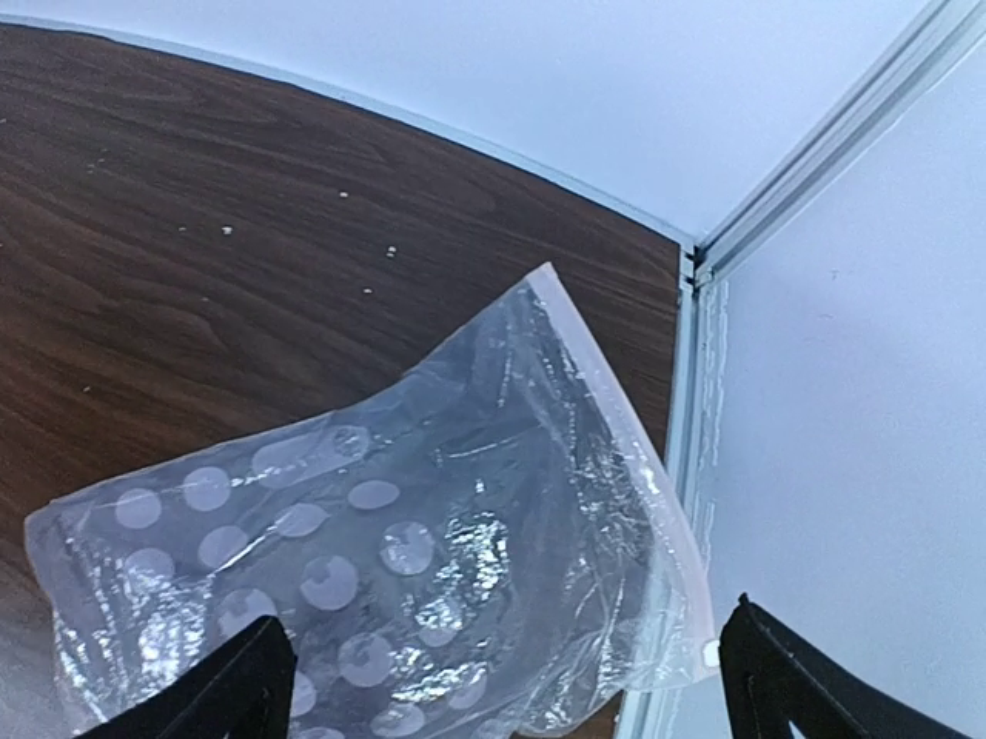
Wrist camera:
A gripper sweeps horizontally across the image from the right edge to the left edge. Which does it pass first, the zipper at <624, 439> or the metal corner post at <817, 147>?
Answer:
the metal corner post
Suppose the zipper at <624, 439> and the metal corner post at <817, 147> switched positions. On which side of the metal corner post at <817, 147> would the zipper at <624, 439> then be, left or right?
Answer:
right
